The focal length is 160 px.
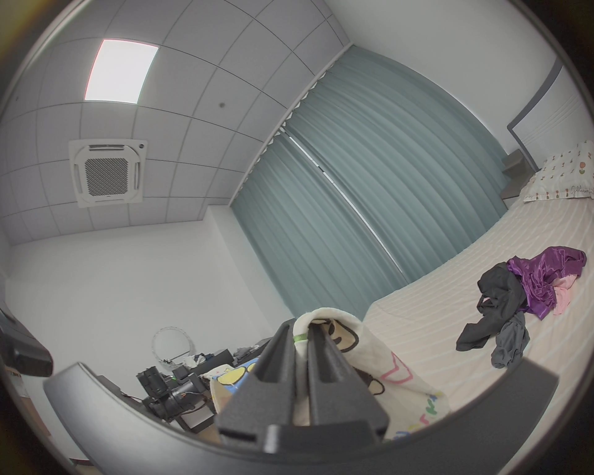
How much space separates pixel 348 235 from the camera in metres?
1.71

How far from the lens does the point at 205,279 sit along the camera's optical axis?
2204mm

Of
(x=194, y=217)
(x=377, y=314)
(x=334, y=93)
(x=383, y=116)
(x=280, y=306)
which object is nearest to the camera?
(x=377, y=314)

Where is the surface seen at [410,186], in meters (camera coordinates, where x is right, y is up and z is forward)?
(1.082, 0.489, 1.279)

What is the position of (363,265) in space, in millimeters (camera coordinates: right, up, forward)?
(727, -301, 1635)

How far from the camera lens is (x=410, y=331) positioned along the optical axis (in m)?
0.64

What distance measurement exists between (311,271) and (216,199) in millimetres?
2067

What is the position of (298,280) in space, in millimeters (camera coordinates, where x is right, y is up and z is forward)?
(29, -598, 2181)

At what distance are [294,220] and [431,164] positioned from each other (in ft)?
5.49

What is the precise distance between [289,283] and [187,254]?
169.4cm

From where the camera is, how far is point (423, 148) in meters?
1.15

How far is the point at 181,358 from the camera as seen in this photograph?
1344 millimetres

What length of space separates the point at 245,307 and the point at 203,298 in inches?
24.85

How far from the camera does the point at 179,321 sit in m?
1.62

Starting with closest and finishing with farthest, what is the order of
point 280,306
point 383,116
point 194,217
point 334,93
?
point 383,116
point 334,93
point 280,306
point 194,217

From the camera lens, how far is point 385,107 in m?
1.25

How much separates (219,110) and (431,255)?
270.4 centimetres

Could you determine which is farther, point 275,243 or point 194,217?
point 194,217

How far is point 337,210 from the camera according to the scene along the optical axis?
1.75m

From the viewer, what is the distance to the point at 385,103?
124.5 centimetres

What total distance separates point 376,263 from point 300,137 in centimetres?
180.2

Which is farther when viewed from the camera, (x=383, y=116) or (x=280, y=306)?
(x=280, y=306)
